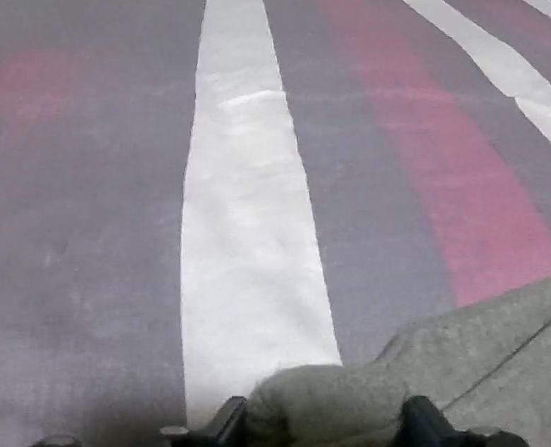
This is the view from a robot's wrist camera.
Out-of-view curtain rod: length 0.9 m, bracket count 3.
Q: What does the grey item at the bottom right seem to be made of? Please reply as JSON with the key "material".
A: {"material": "fabric"}
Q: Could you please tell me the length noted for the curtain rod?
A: 0.9 m
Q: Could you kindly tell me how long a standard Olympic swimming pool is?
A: 50 metres
Q: which one closer to camera, the striped bed sheet at [63, 162] or the surface at [387, 437]?
A: The surface at [387, 437]
Q: Need depth of the surface at [104, 260] from the camera. (Unit: cm)
A: 17.5 centimetres
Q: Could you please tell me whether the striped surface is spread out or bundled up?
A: The striped surface is spread out.
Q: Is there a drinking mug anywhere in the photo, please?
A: No, there isn't.
